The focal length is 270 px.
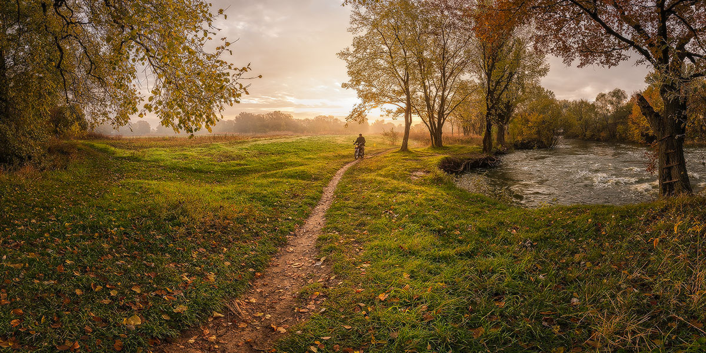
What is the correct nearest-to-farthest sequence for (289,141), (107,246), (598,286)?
1. (598,286)
2. (107,246)
3. (289,141)

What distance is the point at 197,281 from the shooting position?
5785mm

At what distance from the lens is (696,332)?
11.7 ft

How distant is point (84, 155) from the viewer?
61.0 ft

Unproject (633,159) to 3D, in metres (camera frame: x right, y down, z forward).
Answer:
(23.30, -1.39, 22.58)

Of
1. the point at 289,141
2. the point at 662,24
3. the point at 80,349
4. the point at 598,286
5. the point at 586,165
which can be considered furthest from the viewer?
the point at 289,141

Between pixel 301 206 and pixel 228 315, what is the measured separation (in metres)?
6.50

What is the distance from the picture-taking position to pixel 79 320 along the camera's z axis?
4250 millimetres

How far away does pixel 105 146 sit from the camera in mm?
23484

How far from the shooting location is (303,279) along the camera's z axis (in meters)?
6.44

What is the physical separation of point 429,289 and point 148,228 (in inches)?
294

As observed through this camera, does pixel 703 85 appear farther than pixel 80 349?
Yes

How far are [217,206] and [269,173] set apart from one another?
8.43 m

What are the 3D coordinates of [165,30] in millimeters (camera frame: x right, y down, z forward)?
(-4667, -3626, 6766)

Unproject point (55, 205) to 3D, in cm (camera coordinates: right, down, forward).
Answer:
(-892, 86, 815)

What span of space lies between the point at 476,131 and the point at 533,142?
33.9 m

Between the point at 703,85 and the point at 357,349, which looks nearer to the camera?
the point at 357,349

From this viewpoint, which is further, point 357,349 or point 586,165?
point 586,165

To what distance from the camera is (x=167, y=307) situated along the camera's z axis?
192 inches

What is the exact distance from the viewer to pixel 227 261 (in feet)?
22.3

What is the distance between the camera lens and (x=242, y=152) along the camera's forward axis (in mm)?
26000

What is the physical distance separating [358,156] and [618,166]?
1979 cm

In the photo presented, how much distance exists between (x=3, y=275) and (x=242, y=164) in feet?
54.8
